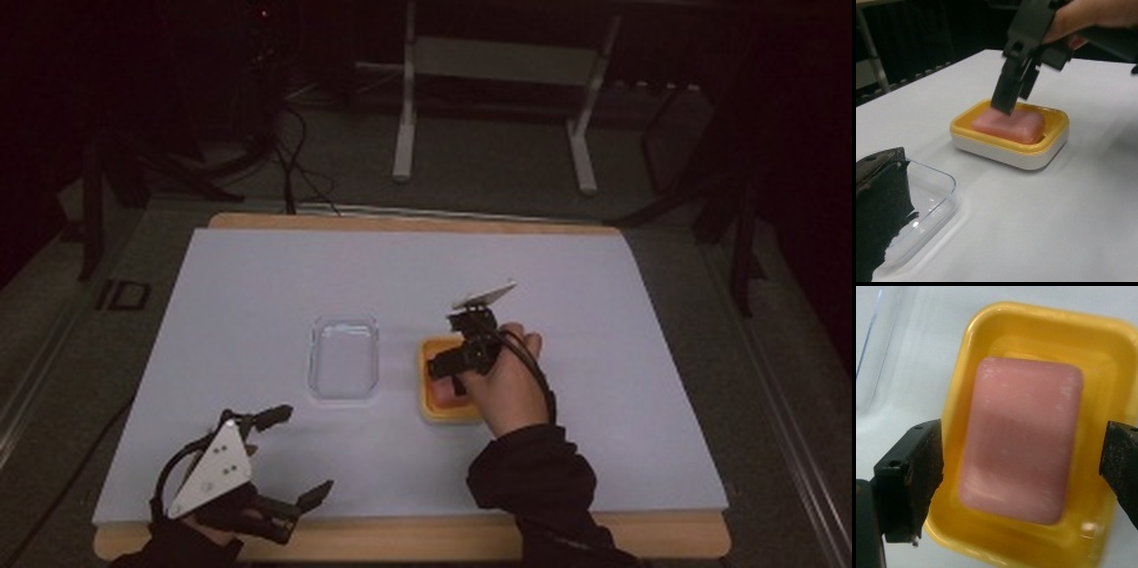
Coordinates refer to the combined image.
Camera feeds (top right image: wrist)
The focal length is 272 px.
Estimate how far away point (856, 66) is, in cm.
167.4
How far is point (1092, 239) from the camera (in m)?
0.223
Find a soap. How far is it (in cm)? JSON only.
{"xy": [1013, 126], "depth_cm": 30.1}
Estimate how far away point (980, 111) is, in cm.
36.7
